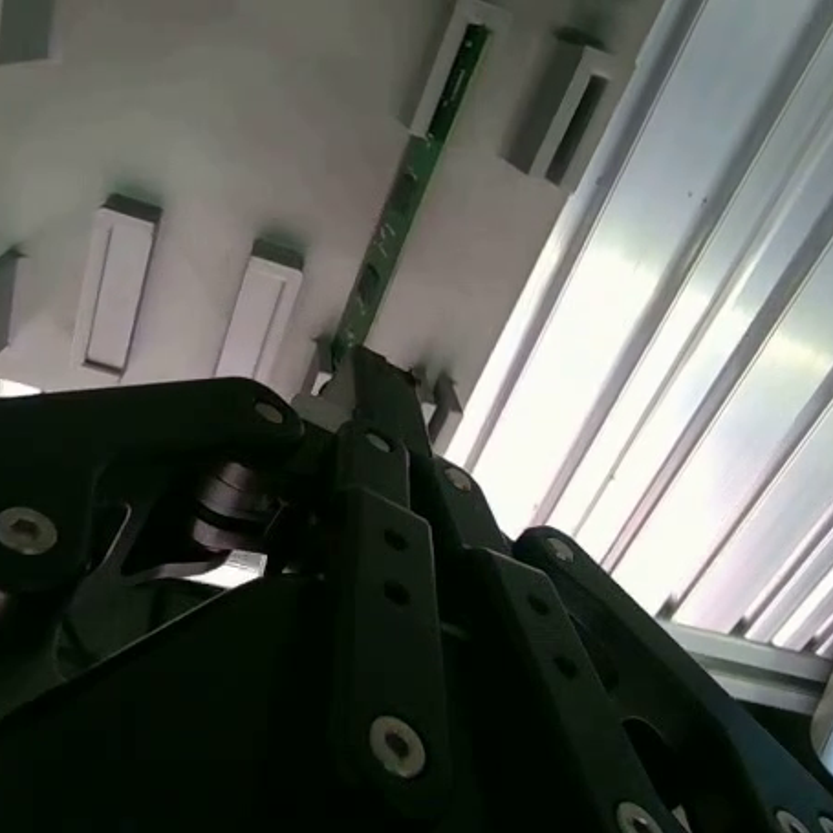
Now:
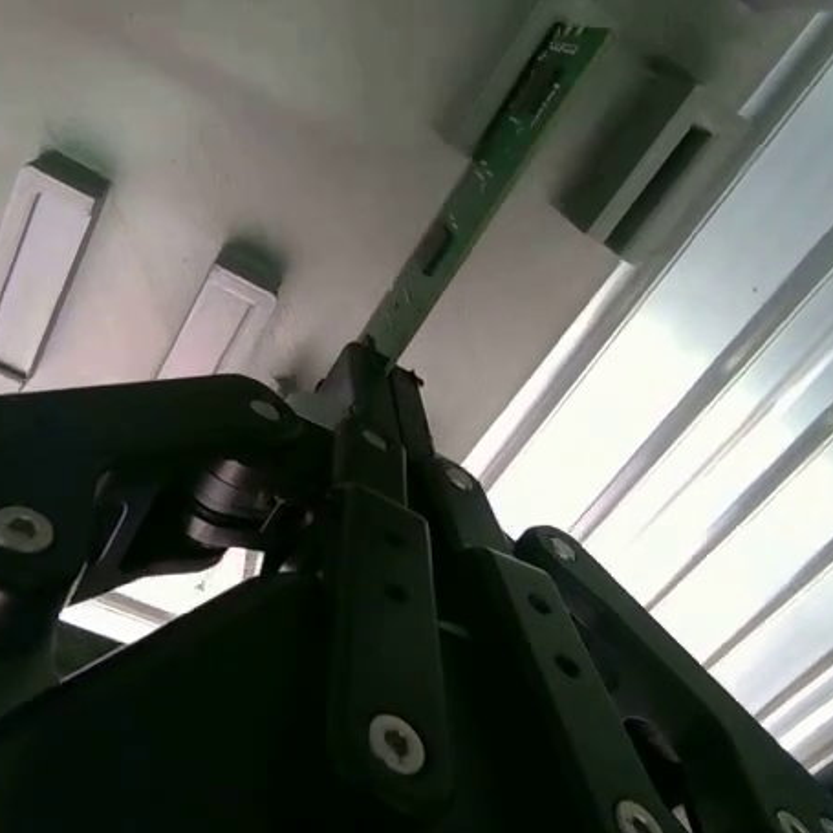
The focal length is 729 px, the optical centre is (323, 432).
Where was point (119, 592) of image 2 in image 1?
hidden
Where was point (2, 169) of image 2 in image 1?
[82, 215]
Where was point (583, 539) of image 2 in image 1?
[595, 431]
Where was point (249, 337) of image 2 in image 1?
[286, 310]
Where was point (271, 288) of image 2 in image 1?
[297, 265]
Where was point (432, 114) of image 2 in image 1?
[395, 107]
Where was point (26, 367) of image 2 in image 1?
[120, 364]
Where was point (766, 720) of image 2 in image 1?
[798, 570]
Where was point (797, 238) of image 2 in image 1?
[716, 144]
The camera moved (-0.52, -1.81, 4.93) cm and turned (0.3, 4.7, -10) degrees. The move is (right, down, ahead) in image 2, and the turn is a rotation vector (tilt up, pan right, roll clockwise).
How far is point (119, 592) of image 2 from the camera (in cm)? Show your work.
Same point in image 1: hidden, so can't triangulate
Estimated depth ≈ 25.3 cm
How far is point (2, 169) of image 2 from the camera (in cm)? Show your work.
Same point in image 1: (82, 215)
Lens distortion: small
Corrected for the turn = (82, 215) rotated by (-0.3, -4.7, 10) degrees = (57, 168)
Parallax in x = 57 − 2 = 55 px
Pixels from centre = 57 − 323 = -266 px
Depth = (focal length × move right − pixels from centre × move ahead) ÷ parallax = (729 × (-0.52) − (-266) × 4.93) ÷ 55 = (-379.08 − (-1311.38)) ÷ 55 = 932.3 ÷ 55 = 17.0 cm
